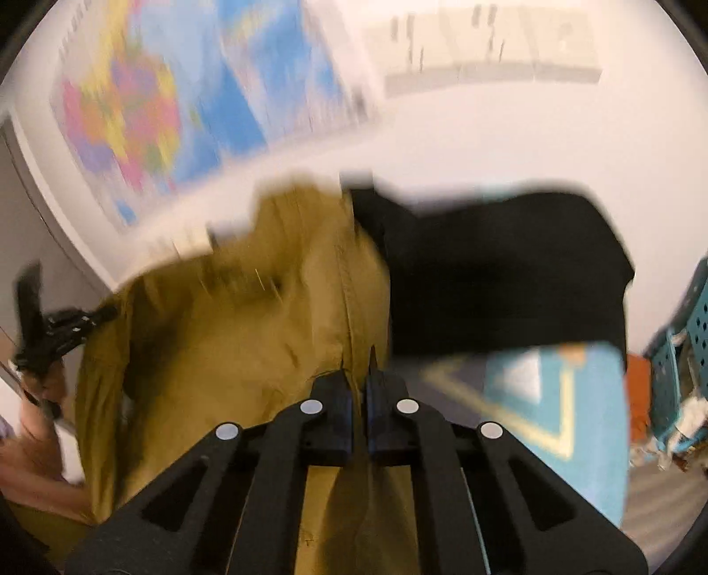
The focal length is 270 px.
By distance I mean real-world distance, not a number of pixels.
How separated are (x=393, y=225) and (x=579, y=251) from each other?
180mm

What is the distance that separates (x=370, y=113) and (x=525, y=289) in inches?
9.07

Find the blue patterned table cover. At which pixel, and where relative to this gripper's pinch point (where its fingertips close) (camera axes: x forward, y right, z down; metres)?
(553, 398), offset (0.007, 0.132, 0.036)

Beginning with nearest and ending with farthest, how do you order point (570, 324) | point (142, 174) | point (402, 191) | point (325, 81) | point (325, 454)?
point (325, 454)
point (570, 324)
point (325, 81)
point (402, 191)
point (142, 174)

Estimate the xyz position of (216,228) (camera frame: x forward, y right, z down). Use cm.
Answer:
(44.5, -25.2, -11.4)

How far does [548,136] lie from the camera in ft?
0.637

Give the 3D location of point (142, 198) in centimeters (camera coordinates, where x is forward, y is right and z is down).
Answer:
(44.5, -47.1, -20.3)

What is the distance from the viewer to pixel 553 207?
8.12 inches

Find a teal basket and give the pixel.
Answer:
[690, 327]

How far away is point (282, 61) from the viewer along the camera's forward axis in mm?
218

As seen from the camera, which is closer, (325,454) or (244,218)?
(325,454)

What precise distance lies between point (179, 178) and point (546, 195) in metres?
0.538

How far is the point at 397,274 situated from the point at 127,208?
27.17 inches

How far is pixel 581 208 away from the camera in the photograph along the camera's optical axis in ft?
0.642

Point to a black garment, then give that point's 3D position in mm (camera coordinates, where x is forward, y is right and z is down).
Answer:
(500,274), at (192, 114, -12)

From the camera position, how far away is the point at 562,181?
0.716 feet

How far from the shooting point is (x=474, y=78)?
18.4cm

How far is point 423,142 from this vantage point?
0.254 metres

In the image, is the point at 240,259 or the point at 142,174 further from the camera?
the point at 142,174

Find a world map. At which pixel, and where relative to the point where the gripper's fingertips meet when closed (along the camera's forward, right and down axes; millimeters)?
(168, 102), offset (141, -287, -326)

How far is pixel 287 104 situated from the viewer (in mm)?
261
